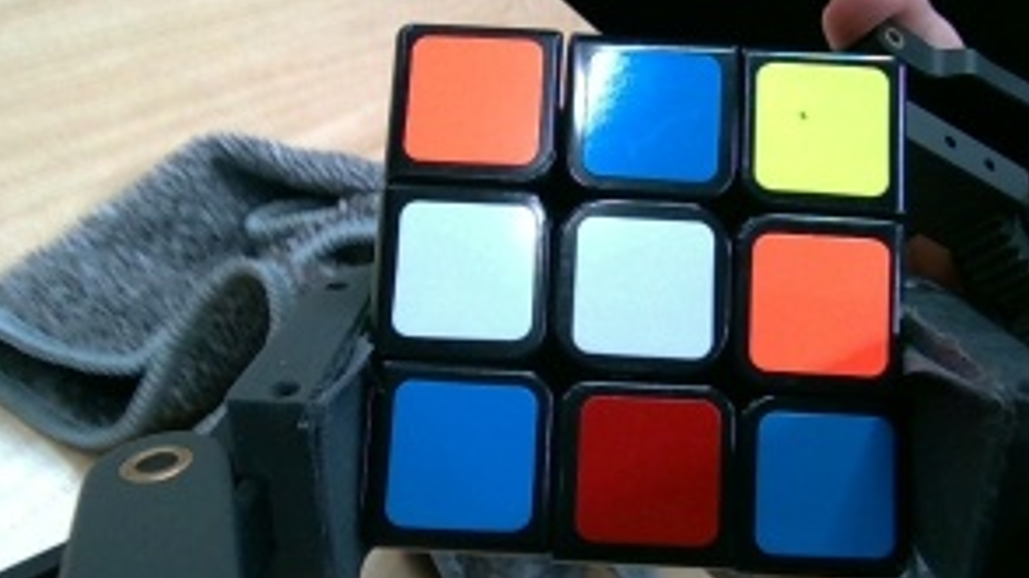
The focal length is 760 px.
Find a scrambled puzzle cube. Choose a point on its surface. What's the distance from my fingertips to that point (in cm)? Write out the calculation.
Where the fingertips would meet: at (606, 355), depth ≈ 11.4 cm
Scrambled puzzle cube: at (638, 289), depth ≈ 8.7 cm
Forward = object depth − fingertip depth = 8.7 − 11.4 = -2.7 cm
Right of the fingertips ≈ 0.1 cm
Down from the fingertips ≈ -0.9 cm
Total distance = √(forward² + right² + down²) = √((-2.7)² + 0.1² + (-0.9)²) = 2.8 cm
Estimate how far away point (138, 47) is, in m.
0.253
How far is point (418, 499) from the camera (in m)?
0.086
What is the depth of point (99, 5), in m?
0.255
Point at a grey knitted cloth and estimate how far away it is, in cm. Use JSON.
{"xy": [113, 334], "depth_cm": 17.3}
